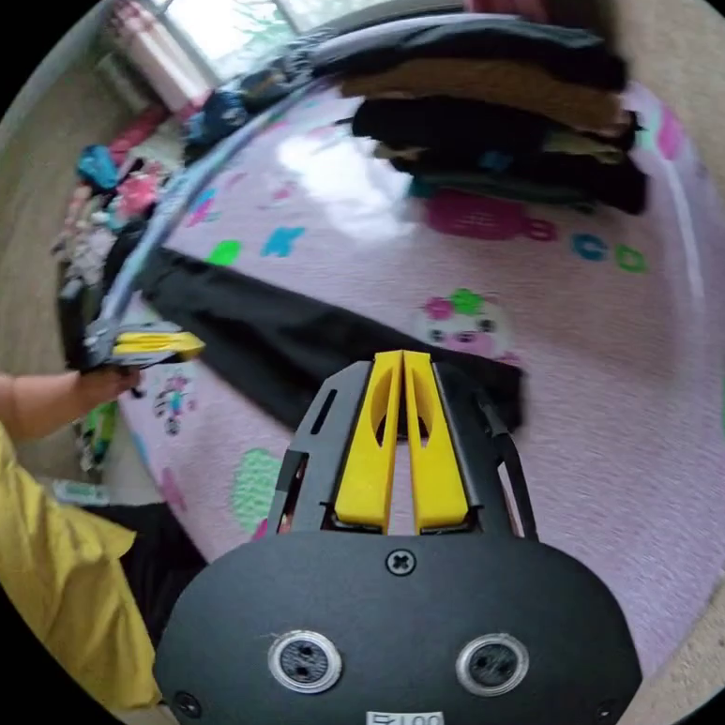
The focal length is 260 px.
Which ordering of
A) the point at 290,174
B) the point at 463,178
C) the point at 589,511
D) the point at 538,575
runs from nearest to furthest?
the point at 538,575 < the point at 589,511 < the point at 463,178 < the point at 290,174

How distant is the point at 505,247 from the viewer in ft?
0.984

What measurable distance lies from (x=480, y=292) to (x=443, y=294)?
0.156 feet

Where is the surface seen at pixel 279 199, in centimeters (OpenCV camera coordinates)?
(-20.9, -38.6, 55.5)

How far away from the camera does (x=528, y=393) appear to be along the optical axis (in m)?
0.241

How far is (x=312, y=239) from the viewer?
44.6 cm

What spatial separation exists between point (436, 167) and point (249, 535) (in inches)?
24.04

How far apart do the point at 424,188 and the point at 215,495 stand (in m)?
0.605

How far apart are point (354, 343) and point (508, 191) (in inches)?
12.68

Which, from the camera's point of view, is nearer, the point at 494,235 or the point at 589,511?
the point at 589,511

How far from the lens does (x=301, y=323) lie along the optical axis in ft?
1.253

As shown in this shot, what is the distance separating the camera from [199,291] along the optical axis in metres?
0.539

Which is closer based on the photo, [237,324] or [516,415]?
[516,415]

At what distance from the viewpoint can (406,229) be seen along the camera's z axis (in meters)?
0.375

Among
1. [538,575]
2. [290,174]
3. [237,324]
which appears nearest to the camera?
[538,575]

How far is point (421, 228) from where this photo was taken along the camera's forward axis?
0.365 metres

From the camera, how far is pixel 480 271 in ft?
0.999

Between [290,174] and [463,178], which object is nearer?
[463,178]

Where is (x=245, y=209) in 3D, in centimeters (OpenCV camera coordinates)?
(-32.2, -39.7, 60.4)

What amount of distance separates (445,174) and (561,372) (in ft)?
1.116

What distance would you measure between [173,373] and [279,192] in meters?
0.485

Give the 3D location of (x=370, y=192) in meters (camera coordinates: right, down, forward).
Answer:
(0.008, -0.317, 0.439)

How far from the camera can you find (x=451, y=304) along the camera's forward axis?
30.7 centimetres
